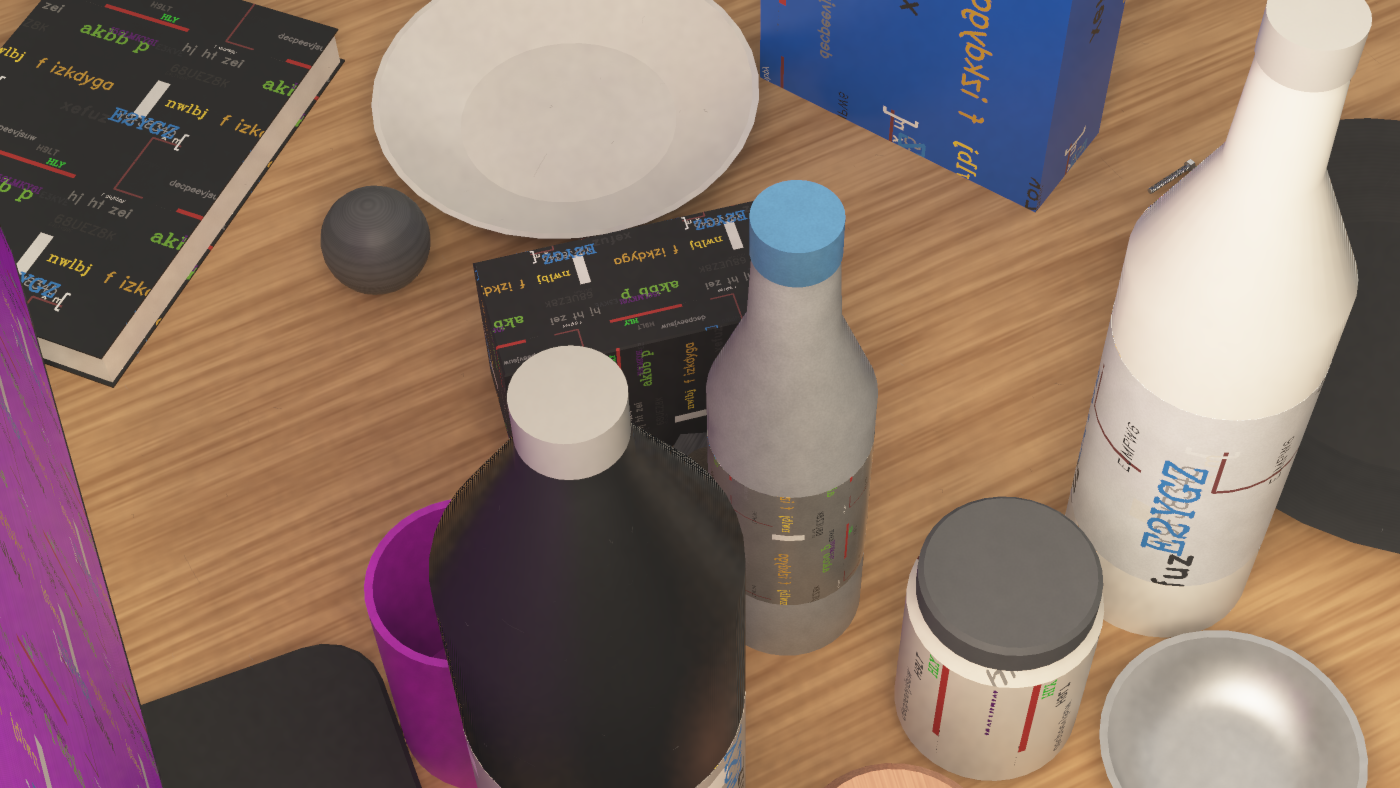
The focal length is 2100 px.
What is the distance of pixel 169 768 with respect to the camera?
0.791m

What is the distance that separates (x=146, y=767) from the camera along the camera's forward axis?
0.650m

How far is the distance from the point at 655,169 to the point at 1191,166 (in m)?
0.247

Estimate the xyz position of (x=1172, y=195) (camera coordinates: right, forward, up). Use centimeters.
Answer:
(15.4, 68.5, 6.5)

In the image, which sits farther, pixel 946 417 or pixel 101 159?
pixel 101 159

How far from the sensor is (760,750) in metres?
0.802

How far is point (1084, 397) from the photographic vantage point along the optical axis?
0.895m

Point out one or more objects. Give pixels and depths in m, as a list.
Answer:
- bottle (795,426): 0.705 m

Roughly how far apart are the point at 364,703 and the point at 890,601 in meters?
0.211

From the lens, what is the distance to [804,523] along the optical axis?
746mm

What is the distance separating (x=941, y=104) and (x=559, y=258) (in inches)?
8.06

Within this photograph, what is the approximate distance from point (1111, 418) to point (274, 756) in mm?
337

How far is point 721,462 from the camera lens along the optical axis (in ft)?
2.421

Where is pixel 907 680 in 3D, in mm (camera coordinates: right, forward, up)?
(76, 771, -105)

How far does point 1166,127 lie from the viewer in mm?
985

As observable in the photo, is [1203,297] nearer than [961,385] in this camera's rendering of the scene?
Yes

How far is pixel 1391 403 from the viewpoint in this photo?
886 mm

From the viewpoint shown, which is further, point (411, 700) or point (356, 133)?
point (356, 133)
